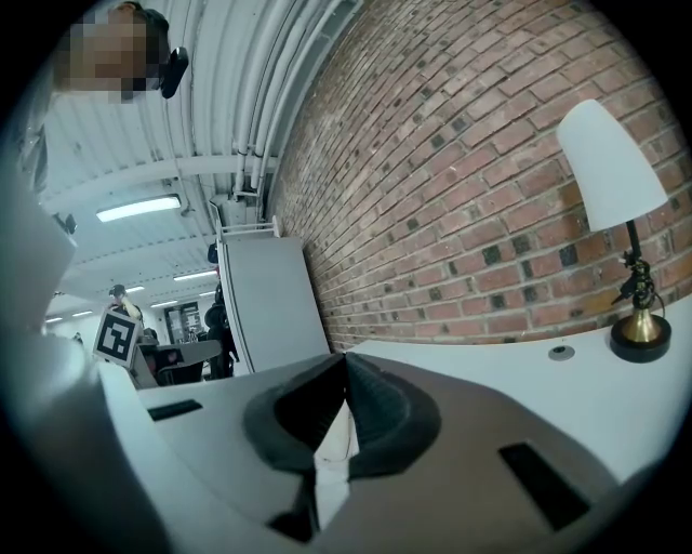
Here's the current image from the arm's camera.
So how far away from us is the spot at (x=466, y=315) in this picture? 39.2 centimetres
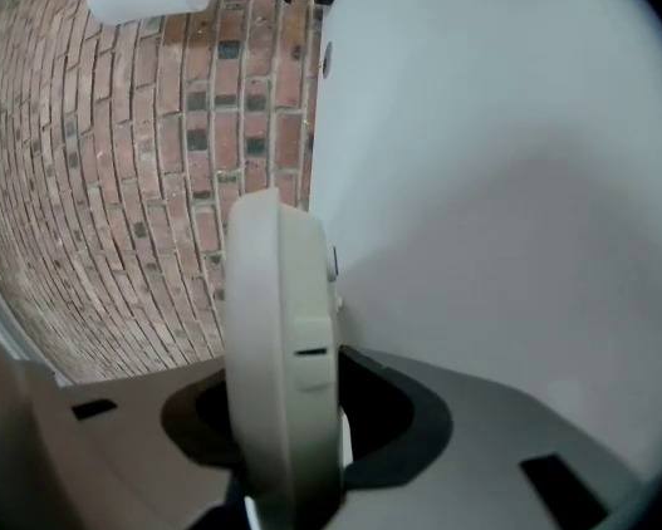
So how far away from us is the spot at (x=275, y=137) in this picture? 30.6 centimetres
